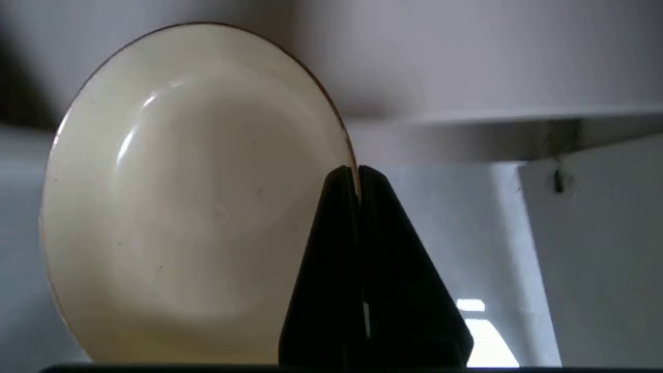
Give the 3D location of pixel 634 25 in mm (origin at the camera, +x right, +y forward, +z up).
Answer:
(148, 165, 78)

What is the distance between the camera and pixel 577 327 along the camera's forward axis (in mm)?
381

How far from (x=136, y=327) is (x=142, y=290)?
0.017 metres

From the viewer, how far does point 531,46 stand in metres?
0.175

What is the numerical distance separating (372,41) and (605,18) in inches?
4.53

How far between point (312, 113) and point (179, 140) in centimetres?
6.7

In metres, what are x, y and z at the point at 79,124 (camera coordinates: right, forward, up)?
(-0.114, 0.155, 0.027)

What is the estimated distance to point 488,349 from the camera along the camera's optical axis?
0.569 meters

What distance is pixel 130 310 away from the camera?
15.7 cm

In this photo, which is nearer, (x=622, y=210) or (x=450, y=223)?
(x=622, y=210)

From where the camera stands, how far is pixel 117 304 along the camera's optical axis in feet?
0.512

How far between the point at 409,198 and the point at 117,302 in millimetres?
490

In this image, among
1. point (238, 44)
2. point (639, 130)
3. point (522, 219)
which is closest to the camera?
point (238, 44)

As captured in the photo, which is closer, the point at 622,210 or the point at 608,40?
the point at 608,40

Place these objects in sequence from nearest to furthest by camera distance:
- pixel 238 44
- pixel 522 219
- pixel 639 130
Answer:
pixel 238 44 < pixel 639 130 < pixel 522 219

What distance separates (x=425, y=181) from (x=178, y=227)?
47.7 cm

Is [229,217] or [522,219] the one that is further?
[522,219]

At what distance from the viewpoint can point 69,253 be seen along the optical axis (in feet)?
0.503

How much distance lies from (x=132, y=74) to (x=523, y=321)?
24.89 inches

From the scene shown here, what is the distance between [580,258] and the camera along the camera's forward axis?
0.344m

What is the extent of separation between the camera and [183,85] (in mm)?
159

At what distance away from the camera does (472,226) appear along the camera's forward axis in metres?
0.565

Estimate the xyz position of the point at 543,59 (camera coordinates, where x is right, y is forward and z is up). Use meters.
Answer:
(0.110, 0.174, 0.064)
